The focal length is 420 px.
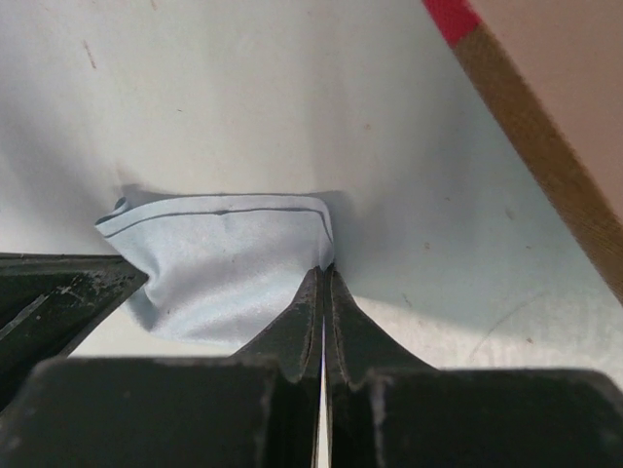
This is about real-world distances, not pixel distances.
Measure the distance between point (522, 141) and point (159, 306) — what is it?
0.590ft

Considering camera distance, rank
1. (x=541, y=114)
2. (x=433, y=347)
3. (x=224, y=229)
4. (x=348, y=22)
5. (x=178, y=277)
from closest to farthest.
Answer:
(x=541, y=114), (x=348, y=22), (x=433, y=347), (x=224, y=229), (x=178, y=277)

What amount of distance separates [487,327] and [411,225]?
4.0 centimetres

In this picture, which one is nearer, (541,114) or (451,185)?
(541,114)

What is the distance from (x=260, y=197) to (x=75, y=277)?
3.39 inches

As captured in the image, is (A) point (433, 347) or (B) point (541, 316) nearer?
(B) point (541, 316)

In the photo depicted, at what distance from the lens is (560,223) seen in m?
0.11

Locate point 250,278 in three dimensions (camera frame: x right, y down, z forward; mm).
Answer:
(-24, 18, 169)

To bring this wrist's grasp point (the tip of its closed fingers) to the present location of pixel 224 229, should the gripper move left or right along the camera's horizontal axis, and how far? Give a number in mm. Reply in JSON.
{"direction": "left", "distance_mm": 39}

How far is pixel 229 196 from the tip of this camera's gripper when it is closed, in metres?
0.05

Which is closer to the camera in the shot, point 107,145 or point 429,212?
point 429,212

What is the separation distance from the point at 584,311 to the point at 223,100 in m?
0.13

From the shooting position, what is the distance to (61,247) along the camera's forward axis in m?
0.23

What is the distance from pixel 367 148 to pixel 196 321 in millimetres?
116

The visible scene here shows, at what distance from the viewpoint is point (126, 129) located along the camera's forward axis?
0.17 m

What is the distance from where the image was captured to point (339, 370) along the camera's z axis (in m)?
0.07

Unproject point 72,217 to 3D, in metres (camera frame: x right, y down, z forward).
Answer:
(-0.118, -0.008, 0.212)

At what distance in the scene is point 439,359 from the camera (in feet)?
0.47

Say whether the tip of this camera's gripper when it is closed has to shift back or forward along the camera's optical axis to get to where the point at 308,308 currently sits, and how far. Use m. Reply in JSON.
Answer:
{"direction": "back", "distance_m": 0.043}

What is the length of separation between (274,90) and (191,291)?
0.10 m

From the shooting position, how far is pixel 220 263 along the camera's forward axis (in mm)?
175

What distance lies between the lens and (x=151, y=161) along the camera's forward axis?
0.17 metres

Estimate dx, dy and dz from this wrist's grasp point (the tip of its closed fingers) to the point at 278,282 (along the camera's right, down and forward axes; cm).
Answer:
(-1.7, 0.2, 1.4)

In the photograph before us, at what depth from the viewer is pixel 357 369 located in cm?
7.1

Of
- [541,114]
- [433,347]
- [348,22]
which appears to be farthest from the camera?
[433,347]

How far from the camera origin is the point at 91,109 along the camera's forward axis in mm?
176

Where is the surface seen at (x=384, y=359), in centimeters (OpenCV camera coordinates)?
(1.3, 2.3, 7.6)
